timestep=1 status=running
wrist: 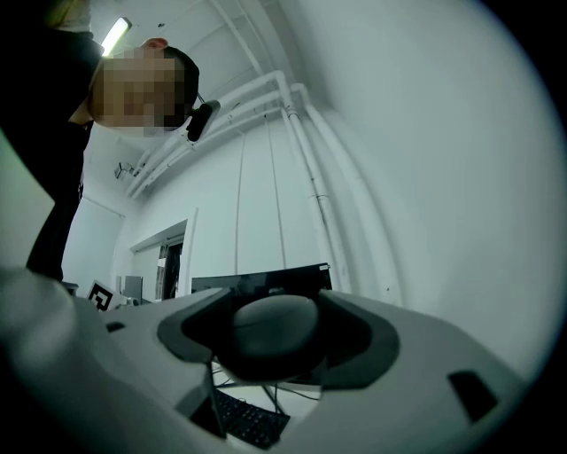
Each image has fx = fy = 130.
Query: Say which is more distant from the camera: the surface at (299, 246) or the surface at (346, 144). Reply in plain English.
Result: Comparing how far the surface at (299, 246) and the surface at (346, 144) are from the camera, the farther is the surface at (346, 144).
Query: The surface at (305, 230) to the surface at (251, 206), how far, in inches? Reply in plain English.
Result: The vector from the surface at (305, 230) to the surface at (251, 206) has a length of 16.1 inches.
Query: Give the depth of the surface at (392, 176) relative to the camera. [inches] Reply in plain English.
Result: The distance from the camera to the surface at (392, 176) is 22.6 inches.
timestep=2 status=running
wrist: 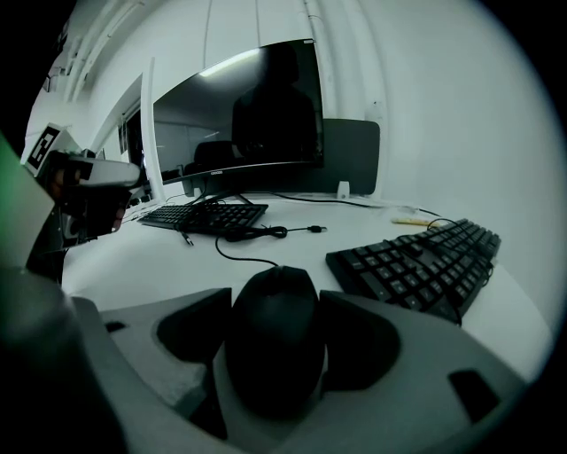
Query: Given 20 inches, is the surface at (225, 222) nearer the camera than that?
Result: Yes.
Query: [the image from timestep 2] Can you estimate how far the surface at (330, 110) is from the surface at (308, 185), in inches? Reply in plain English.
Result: Taking depth into account, the surface at (308, 185) and the surface at (330, 110) are 11.4 inches apart.
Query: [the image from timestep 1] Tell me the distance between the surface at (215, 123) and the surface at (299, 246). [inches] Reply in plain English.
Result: Measured point to point, the surface at (215, 123) and the surface at (299, 246) are 61.4 inches apart.
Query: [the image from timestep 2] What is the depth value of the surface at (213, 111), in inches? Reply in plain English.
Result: The camera sees the surface at (213, 111) at a depth of 11.6 inches.
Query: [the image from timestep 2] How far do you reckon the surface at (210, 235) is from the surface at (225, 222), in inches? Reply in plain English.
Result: Measured in 3D, the distance from the surface at (210, 235) to the surface at (225, 222) is 1.5 inches.
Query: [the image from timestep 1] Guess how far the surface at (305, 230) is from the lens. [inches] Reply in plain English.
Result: In camera coordinates, the surface at (305, 230) has a depth of 27.1 inches.
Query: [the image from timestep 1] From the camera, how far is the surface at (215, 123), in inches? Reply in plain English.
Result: The surface at (215, 123) is at a depth of 46.4 inches.
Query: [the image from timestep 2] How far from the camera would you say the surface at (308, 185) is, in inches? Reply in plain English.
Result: Looking through the camera, the surface at (308, 185) is about 17.7 inches away.
